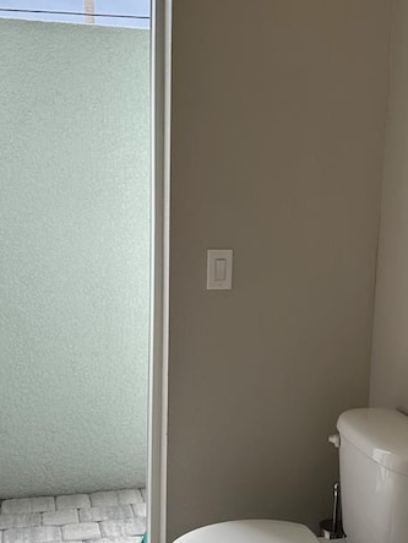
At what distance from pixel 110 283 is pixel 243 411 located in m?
0.99

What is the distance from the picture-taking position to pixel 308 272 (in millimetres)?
2237

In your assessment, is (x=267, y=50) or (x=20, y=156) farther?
(x=20, y=156)

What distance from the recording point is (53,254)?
2.94m

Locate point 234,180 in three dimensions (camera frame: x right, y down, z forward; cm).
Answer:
(9, -27, 215)

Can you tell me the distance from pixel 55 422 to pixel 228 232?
1333mm

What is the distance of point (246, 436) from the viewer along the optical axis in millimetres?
2253

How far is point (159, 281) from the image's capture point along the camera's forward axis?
7.24ft

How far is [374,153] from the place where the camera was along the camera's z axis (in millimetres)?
2242

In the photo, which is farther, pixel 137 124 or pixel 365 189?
pixel 137 124

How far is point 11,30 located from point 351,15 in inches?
51.6

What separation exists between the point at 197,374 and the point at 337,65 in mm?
1009

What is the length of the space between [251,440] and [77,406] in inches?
40.5

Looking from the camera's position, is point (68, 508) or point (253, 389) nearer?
point (253, 389)

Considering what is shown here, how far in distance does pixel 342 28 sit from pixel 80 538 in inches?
79.2

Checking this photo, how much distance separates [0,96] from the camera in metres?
2.81

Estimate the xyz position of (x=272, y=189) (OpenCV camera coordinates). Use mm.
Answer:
(204, -243, 2178)

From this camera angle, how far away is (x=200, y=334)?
2178mm

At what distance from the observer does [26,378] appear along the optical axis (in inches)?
117

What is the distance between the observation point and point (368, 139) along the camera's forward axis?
223 centimetres

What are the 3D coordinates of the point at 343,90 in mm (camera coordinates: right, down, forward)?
(416, -539, 2195)
